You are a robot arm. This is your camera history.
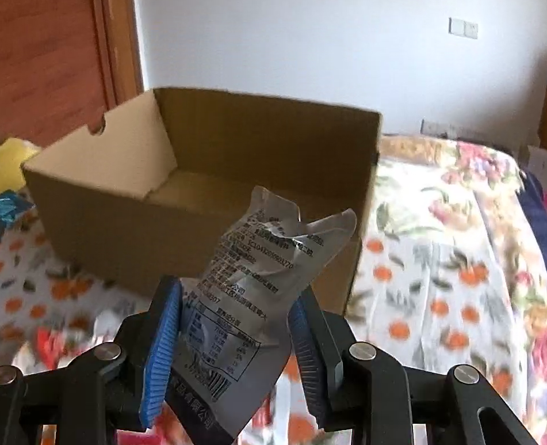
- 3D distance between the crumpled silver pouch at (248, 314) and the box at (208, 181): 0.388 metres
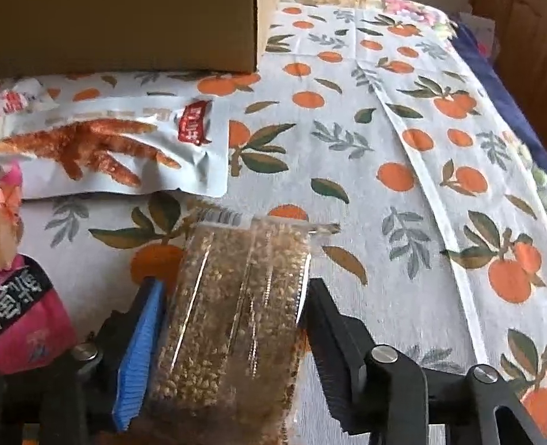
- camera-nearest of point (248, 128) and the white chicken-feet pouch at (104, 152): the white chicken-feet pouch at (104, 152)
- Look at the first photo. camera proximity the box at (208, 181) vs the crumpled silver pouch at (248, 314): the crumpled silver pouch
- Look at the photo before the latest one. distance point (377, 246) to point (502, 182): 0.901 metres
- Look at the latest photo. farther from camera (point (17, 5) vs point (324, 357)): point (17, 5)
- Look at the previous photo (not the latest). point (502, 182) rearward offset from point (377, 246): 0.608 metres
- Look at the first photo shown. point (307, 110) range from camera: 0.391 metres
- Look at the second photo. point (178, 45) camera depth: 0.216 metres
